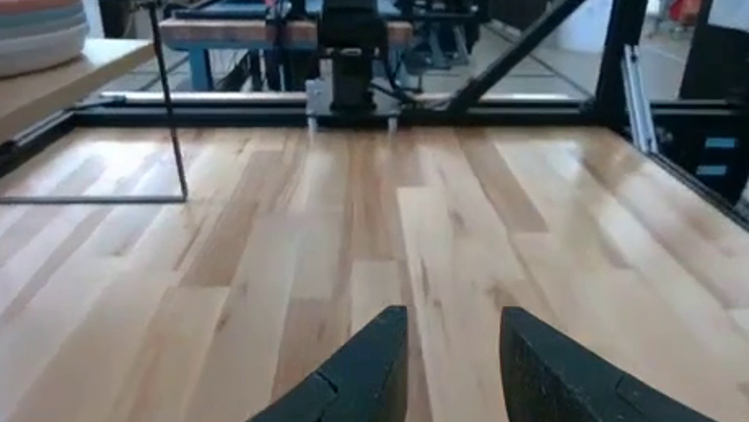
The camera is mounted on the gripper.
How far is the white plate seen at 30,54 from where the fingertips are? roughly 0.337 m
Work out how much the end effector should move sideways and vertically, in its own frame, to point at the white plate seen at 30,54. 0.239 m left, 0.053 m up
